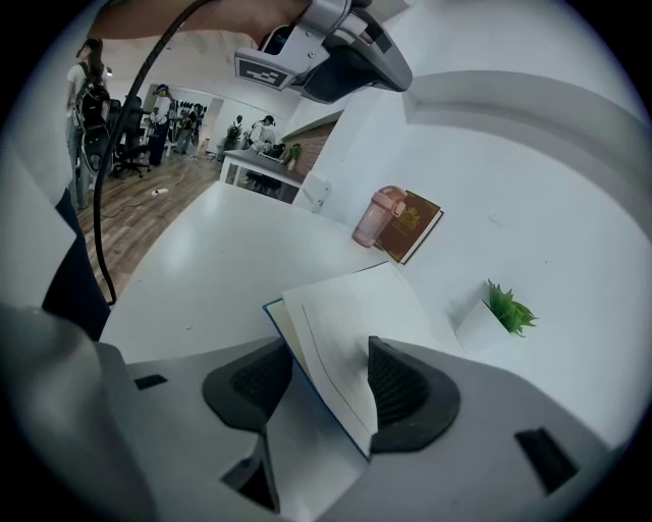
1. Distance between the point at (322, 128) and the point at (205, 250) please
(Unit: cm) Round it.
216 cm
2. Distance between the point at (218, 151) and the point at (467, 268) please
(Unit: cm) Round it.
533 cm
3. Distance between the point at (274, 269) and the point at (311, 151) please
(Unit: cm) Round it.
204 cm
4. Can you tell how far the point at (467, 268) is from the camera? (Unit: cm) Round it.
34 cm
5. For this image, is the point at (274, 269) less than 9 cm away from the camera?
nope
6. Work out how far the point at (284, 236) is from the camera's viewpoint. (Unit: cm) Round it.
26 cm
